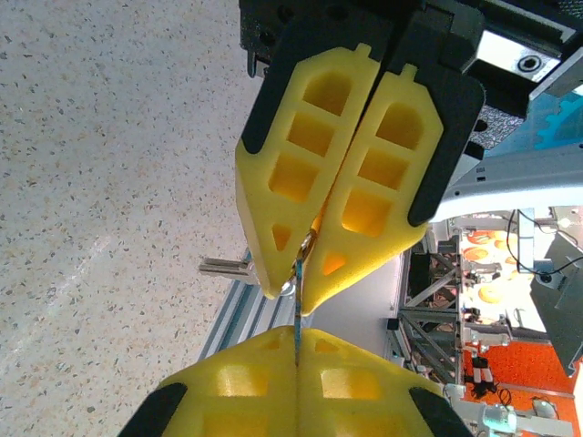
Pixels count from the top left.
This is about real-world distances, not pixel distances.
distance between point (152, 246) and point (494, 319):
4.072 meters
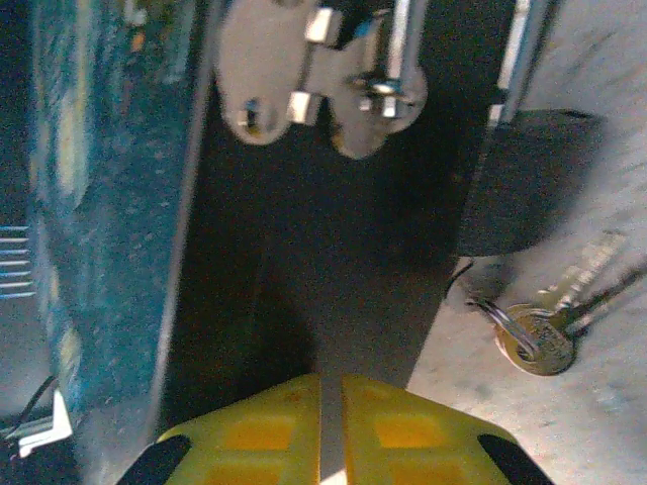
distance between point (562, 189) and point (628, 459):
0.062 meters
